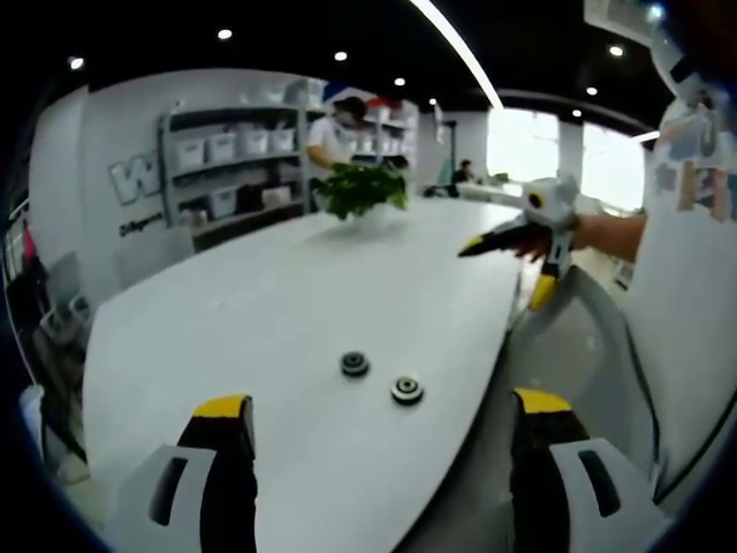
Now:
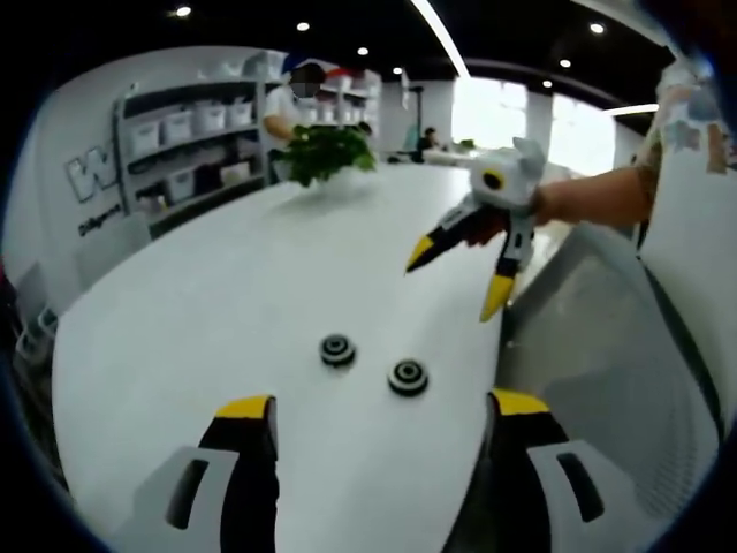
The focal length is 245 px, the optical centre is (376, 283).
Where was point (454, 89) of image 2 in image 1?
[488, 120]
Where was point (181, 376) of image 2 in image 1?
[220, 371]
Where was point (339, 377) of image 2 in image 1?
[352, 387]
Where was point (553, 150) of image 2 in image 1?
[585, 181]
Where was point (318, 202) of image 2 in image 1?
[352, 234]
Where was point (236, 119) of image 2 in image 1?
[278, 144]
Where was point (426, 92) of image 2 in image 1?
[460, 125]
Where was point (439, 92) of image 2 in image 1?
[474, 124]
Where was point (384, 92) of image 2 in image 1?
[421, 123]
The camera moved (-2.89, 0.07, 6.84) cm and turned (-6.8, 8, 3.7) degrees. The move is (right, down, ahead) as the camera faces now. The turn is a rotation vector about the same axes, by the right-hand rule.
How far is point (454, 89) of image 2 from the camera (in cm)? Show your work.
Same point in image 1: (488, 120)
Lens distortion: too large to triangulate
Estimated depth ≈ 370.0 cm
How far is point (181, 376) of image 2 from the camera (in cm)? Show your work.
Same point in image 1: (220, 371)
Lens distortion: too large to triangulate
Estimated depth ≈ 24.3 cm
